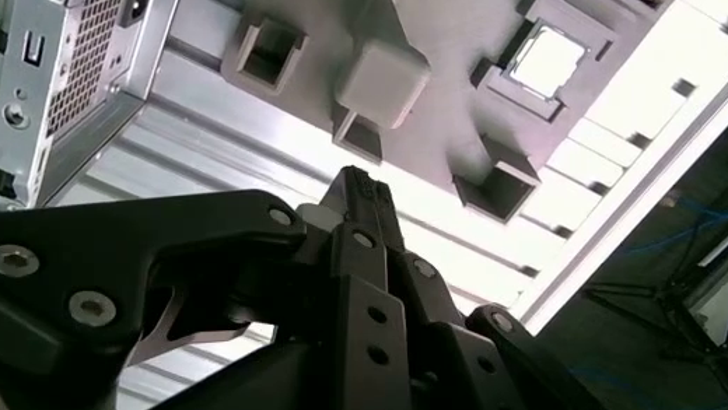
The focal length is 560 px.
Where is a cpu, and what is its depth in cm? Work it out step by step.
Location: (552, 59)
Opposite edges: (522, 45), (569, 76)
Size in the image = sqrt((569 - 522)^2 + (76 - 45)^2) = 56 px
Real size: about 3.4 cm
Depth = focal length * real size / size in the image = 560 * 3.4 / 56 = 34.0 cm
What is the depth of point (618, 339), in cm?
150.0
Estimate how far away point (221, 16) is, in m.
0.335
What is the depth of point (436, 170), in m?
0.377
